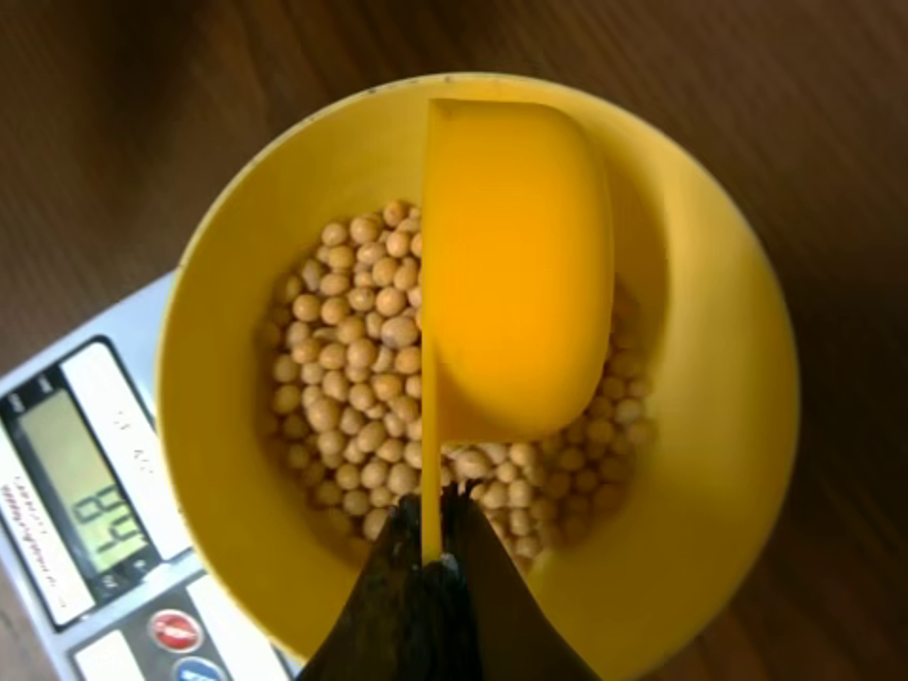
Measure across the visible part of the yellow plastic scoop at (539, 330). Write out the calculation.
Actual size ≈ 2.9 cm
Opposite edges: (424, 329), (607, 331)
Size in the image = √((607 - 424)² + (331 - 329)²) = 183 px
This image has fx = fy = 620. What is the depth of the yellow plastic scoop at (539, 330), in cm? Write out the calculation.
Depth = focal length · actual size / size in the image = 620 · 2.9 / 183 = 9.8 cm
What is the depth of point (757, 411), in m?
0.115
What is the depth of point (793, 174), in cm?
20.3
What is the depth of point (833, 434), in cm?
19.3
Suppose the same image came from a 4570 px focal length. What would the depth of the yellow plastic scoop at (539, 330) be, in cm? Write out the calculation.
Depth = focal length · actual size / size in the image = 4570 · 2.9 / 183 = 72.4 cm
